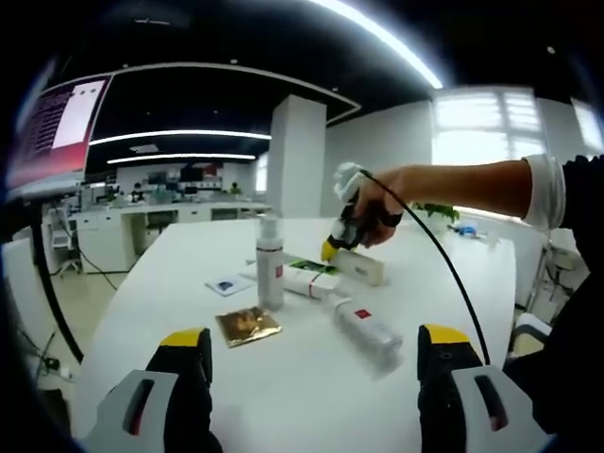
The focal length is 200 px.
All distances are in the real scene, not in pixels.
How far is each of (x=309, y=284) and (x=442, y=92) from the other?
3.103m

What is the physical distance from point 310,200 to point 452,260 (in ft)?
8.898

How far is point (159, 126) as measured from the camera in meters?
3.001

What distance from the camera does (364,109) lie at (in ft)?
9.762

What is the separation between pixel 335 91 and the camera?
8.022ft

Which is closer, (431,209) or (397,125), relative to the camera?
(431,209)

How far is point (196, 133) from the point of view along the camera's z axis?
3779 millimetres

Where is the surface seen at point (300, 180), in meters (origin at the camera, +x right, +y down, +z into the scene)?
(-0.163, -0.884, 2.961)

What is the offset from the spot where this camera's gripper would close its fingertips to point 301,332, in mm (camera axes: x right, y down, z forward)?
(-8, 55, 83)

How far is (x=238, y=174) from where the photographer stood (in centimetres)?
552.8

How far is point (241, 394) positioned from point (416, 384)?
149 millimetres

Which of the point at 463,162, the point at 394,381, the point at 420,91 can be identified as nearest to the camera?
the point at 394,381

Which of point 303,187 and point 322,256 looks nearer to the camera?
point 322,256

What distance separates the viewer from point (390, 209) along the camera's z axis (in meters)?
0.325

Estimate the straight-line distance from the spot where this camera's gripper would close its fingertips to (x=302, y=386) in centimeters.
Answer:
7.2

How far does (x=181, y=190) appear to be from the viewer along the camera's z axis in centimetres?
418.0

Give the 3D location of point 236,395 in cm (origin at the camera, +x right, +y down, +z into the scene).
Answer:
(-5.8, 12.3, 11.2)

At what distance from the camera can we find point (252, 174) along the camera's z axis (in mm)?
5464

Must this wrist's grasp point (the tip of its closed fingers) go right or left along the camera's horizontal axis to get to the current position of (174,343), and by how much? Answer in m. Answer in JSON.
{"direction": "left", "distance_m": 0.066}

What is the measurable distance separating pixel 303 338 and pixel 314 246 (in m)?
0.399

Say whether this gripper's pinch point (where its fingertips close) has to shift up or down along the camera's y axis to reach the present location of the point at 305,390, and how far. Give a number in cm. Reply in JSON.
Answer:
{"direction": "down", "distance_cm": 7.2}

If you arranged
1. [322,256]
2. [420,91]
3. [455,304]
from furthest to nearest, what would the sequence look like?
[420,91] > [322,256] > [455,304]

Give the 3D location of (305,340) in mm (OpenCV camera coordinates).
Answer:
(-6, 108, 194)

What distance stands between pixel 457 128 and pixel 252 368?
290.5 centimetres

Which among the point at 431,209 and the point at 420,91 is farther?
the point at 420,91

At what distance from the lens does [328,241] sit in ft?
1.302

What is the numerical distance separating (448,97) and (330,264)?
2.948 m
